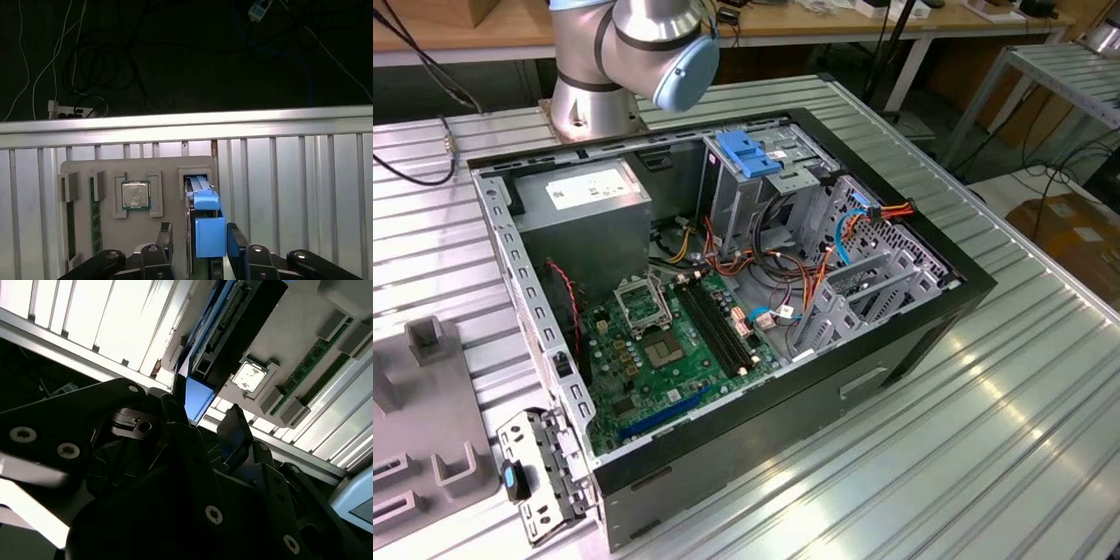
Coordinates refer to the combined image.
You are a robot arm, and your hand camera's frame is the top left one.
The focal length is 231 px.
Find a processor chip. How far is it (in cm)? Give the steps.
Pixel: (135, 195)
Edges: (122, 195), (149, 195)
Span in the image = 149 − 122 = 27 px
Actual span ≈ 3.5 cm
Depth = focal length × actual span / span in the image = 231 × 3.5 / 27 = 29.9 cm
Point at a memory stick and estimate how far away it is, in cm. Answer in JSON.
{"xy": [96, 218], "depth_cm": 29.1}
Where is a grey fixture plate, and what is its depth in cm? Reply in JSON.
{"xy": [116, 167], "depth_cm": 30.4}
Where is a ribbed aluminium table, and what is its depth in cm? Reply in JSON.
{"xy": [291, 192], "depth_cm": 31.2}
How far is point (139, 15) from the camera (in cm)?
112.7
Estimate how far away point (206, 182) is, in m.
0.23
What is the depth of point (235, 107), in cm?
112.9
